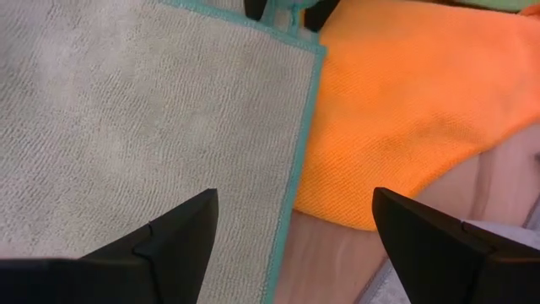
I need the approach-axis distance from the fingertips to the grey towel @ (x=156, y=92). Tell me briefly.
Looks like 79 millimetres.

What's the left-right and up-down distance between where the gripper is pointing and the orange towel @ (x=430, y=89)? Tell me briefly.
Roughly 90 millimetres right and 35 millimetres up.

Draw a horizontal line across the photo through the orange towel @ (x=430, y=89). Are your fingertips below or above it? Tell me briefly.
In the photo, the fingertips are below the orange towel @ (x=430, y=89).

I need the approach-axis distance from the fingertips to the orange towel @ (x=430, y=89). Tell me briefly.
The orange towel @ (x=430, y=89): 80 millimetres.

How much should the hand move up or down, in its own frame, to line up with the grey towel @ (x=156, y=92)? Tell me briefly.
33 millimetres up in the wrist view.

